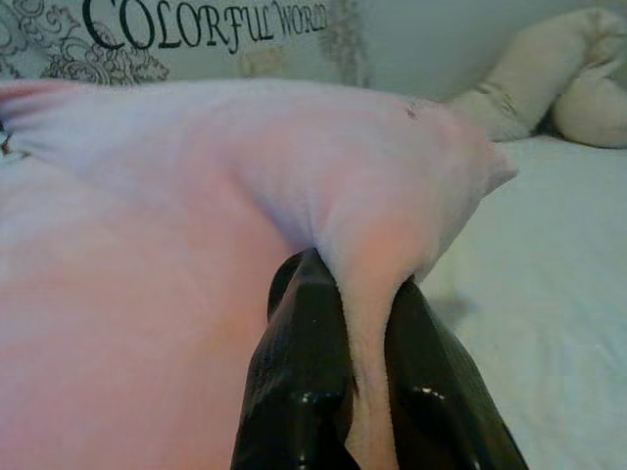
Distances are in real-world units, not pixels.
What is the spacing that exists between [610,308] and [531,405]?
0.681 feet

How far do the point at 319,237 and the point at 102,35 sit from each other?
494 mm

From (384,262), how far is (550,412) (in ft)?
1.167

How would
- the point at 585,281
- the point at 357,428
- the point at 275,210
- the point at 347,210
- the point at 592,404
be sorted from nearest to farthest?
the point at 357,428, the point at 347,210, the point at 275,210, the point at 592,404, the point at 585,281

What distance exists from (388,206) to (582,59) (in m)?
1.095

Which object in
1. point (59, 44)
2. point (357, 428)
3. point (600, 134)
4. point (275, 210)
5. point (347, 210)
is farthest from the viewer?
point (600, 134)

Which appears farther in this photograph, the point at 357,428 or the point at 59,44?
the point at 59,44

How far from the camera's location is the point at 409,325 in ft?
0.208

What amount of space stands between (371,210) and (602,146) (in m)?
1.085

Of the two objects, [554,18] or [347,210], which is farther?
[554,18]

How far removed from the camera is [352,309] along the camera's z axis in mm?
66

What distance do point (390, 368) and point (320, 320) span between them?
13 millimetres

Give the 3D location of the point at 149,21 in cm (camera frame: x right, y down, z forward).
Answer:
(-21.0, -27.1, 51.0)

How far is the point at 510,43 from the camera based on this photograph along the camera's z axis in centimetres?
98.2

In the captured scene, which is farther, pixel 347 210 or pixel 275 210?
pixel 275 210

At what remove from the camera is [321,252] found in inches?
3.12

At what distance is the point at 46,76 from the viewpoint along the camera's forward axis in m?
0.399

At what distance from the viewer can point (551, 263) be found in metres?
0.544

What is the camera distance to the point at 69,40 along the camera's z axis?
1.375 feet

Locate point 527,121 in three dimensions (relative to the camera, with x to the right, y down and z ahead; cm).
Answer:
(52.7, -27.2, 97.8)

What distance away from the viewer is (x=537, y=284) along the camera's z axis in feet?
1.638

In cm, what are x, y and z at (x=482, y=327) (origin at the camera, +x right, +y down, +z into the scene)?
(18.1, 10.2, 42.6)

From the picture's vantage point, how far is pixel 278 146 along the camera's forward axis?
125 mm
